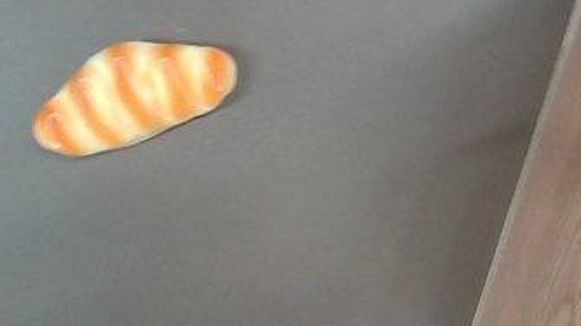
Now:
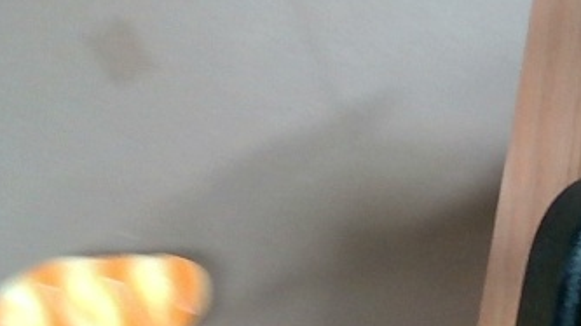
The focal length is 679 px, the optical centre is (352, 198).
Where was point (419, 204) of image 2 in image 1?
[412, 26]
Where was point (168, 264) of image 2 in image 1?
[206, 52]
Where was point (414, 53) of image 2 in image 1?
out of view
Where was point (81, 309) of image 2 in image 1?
[141, 77]
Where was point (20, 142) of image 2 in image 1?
out of view
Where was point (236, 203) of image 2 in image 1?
[263, 11]
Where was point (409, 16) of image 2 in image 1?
out of view
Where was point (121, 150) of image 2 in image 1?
out of view
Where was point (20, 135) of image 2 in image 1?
out of view
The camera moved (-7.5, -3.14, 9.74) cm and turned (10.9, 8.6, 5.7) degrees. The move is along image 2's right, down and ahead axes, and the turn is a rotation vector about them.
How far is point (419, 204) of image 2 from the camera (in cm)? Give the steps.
Same point in image 1: (412, 26)
Lens distortion: small
Without the rotation = (412, 26) rotated by (-10.9, -8.6, -5.7) degrees = (299, 159)
Shift in x = 299 - 419 = -120 px
Pixels from centre = 299 - 352 = -53 px
Depth = (focal length * move right - pixels from centre * move ahead) / shift = (679 * (-7.5) - (-53) * 9.74) / (-120) = (-5092.5 - (-516.22)) / (-120) = -4576.28 / (-120) = 38.1 cm
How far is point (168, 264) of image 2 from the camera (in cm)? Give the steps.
Same point in image 1: (206, 52)
Lens distortion: small
Without the rotation = (206, 52) rotated by (-10.9, -8.6, -5.7) degrees = (91, 200)
Shift in x = 91 - 168 = -77 px
Pixels from centre = 91 - 352 = -261 px
Depth = (focal length * move right - pixels from centre * move ahead) / shift = (679 * (-7.5) - (-261) * 9.74) / (-77) = (-5092.5 - (-2542.14)) / (-77) = -2550.36 / (-77) = 33.1 cm
